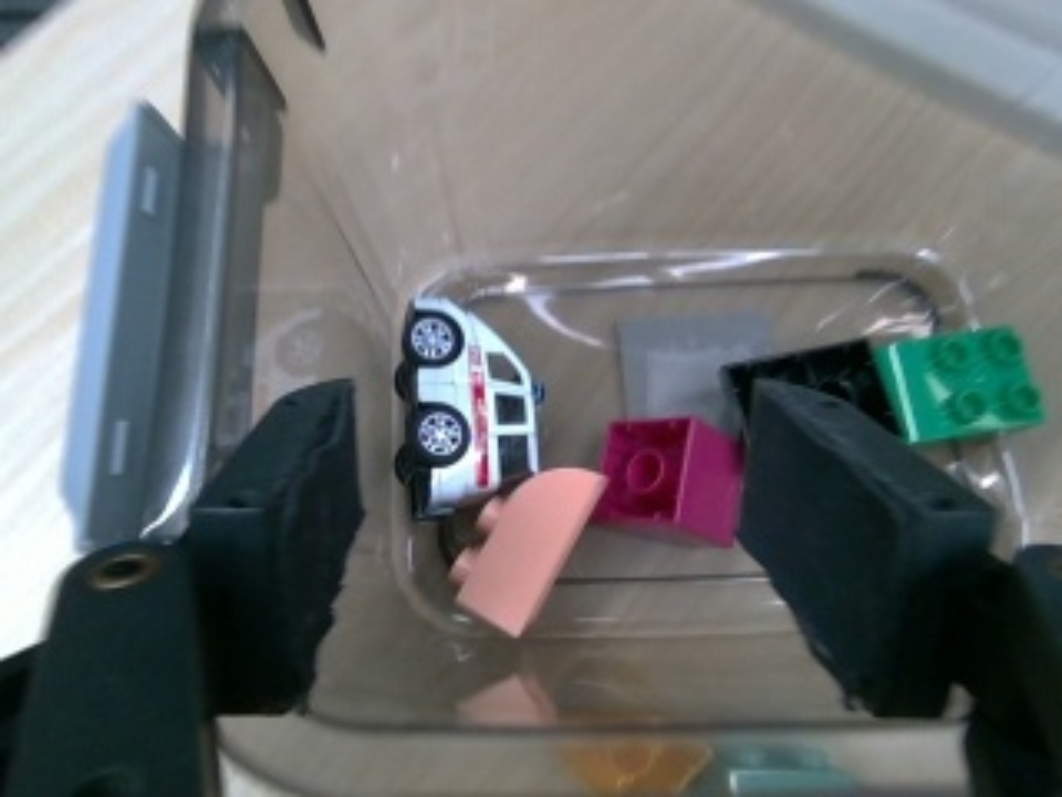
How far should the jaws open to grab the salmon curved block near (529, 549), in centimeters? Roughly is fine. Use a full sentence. Edge to edge, the salmon curved block near (529, 549) spans 3 centimeters.
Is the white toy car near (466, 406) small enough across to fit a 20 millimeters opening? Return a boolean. False
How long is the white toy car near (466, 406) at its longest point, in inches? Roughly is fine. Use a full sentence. The real-world length of the white toy car near (466, 406) comes to approximately 2 inches.
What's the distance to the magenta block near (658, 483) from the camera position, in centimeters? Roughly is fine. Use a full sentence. From the viewpoint of this photo, the magenta block near (658, 483) is 21 centimeters away.
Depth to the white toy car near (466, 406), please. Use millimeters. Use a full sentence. The white toy car near (466, 406) sits 199 millimeters from the camera.
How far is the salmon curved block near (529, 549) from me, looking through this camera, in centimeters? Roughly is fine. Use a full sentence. Along the camera's viewing axis, the salmon curved block near (529, 549) is 19 centimeters out.
